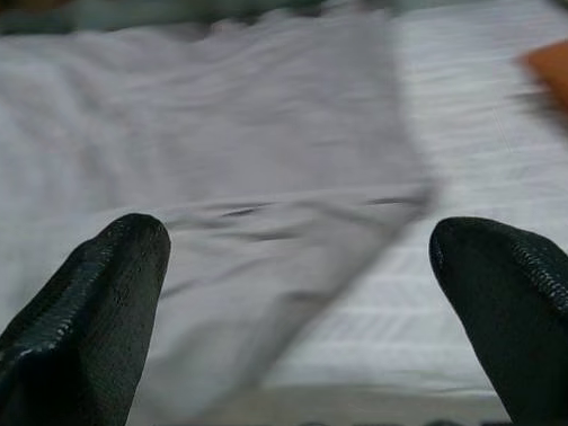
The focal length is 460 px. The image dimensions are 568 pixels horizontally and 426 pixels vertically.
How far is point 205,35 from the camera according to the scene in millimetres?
1025

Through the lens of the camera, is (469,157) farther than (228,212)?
Yes

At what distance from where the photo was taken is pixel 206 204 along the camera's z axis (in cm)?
48.2

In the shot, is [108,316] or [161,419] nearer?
[108,316]

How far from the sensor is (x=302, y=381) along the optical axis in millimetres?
399

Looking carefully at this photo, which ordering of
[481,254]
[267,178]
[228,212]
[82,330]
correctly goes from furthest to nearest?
1. [267,178]
2. [228,212]
3. [481,254]
4. [82,330]

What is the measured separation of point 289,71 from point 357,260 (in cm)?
50.3

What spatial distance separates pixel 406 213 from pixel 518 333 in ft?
1.43

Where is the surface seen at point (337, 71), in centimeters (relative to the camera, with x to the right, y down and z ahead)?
(9.5, -25.4, 81.9)

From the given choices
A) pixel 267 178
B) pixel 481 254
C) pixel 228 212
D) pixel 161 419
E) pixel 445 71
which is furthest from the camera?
pixel 445 71

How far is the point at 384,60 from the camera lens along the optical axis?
83.9cm

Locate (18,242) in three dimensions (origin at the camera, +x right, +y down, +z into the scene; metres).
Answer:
(-0.303, 0.034, 0.518)

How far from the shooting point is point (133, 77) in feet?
2.93

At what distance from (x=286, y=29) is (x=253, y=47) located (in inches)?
4.21

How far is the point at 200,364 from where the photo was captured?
365mm

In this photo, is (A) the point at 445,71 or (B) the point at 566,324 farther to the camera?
(A) the point at 445,71

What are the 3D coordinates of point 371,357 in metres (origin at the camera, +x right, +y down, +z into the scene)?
(0.075, 0.124, 0.398)

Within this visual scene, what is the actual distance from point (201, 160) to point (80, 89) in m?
0.40

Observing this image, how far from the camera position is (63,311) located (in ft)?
0.21

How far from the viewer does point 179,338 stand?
0.37 m

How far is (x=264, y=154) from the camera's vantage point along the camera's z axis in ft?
2.01

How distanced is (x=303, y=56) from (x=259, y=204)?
1.627ft

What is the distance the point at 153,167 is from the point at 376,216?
31.5 cm
